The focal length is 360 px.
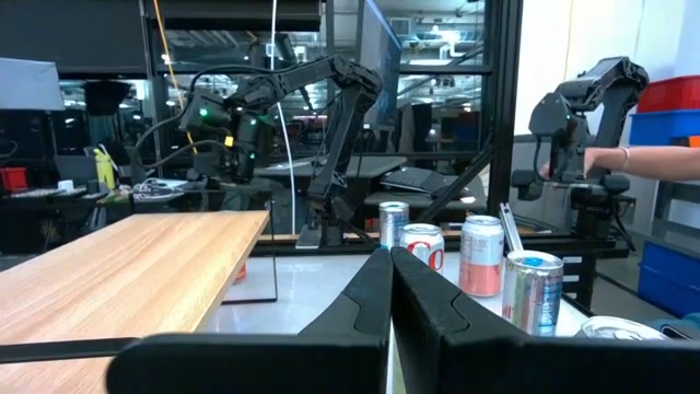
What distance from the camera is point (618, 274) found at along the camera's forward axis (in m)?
2.630

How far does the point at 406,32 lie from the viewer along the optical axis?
3.649 m

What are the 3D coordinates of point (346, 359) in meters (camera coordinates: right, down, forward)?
(-0.001, 0.016, 0.035)

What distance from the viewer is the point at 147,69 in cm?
311.2

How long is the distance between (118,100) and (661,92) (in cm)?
423.1

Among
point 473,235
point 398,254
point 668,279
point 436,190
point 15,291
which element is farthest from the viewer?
point 668,279

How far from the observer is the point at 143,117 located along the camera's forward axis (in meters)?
3.337

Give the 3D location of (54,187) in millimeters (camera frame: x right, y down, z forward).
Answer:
(-1833, -81, 2146)

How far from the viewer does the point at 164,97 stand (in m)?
3.259

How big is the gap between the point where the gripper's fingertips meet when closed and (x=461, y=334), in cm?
5.3

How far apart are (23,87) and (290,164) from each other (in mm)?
2944

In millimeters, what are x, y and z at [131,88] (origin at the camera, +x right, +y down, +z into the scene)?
(-2069, -1053, 3278)

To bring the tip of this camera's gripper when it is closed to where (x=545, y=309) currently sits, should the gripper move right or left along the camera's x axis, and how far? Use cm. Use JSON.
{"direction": "right", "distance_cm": 17.5}

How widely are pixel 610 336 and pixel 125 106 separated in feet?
12.914

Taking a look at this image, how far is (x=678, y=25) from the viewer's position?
2264mm

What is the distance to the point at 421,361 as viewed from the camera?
70 mm

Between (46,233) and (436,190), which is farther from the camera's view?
(46,233)

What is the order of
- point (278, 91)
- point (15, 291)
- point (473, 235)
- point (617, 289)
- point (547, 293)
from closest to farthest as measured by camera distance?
point (15, 291) → point (547, 293) → point (473, 235) → point (278, 91) → point (617, 289)

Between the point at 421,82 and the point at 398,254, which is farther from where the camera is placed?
the point at 421,82

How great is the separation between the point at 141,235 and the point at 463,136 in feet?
11.643

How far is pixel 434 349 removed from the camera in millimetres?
62

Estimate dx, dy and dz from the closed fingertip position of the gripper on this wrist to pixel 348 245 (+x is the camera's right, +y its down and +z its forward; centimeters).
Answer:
(-2.1, 8.0, 67.5)

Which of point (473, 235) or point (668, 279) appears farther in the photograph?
point (668, 279)

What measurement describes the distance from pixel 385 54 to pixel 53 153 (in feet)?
10.559

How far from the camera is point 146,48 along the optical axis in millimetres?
3067

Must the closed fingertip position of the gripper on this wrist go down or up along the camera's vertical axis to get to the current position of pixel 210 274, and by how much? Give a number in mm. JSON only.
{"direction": "down", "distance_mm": 41}

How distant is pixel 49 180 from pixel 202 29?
1.669 m
